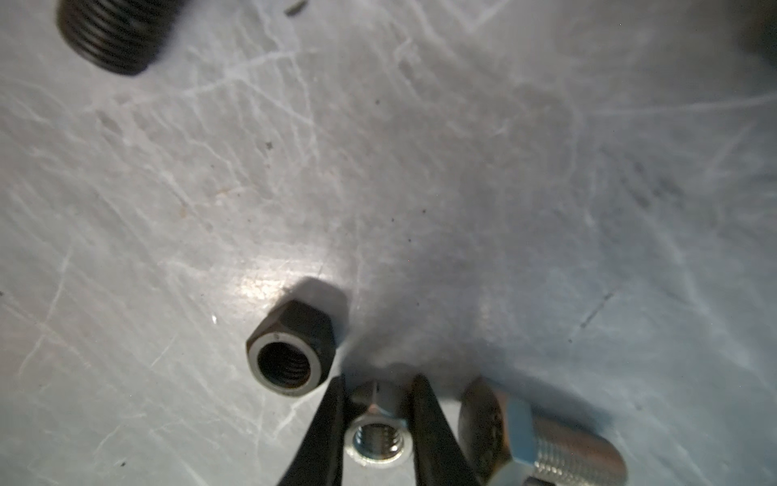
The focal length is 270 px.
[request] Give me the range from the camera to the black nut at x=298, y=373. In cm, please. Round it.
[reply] approx. 9cm
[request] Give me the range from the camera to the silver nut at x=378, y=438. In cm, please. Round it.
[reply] approx. 9cm
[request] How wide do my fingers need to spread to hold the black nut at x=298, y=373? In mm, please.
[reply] approx. 25mm
